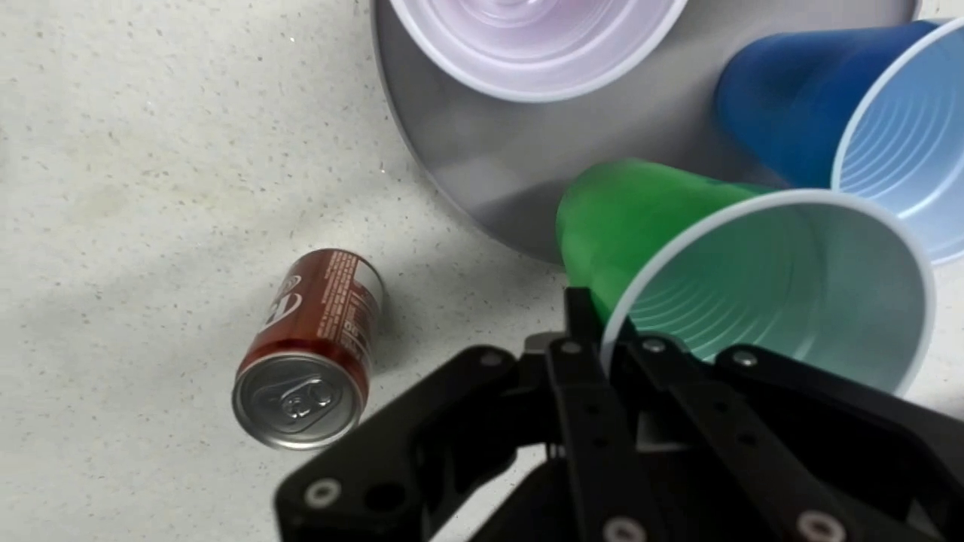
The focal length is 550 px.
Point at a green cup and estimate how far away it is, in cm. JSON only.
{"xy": [731, 264], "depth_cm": 20.8}
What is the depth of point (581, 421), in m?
0.093
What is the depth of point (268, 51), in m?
0.268
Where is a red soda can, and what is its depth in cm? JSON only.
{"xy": [299, 400], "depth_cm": 23.4}
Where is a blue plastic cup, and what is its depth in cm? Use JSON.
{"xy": [841, 98], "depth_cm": 19.1}
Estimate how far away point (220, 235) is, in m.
0.307
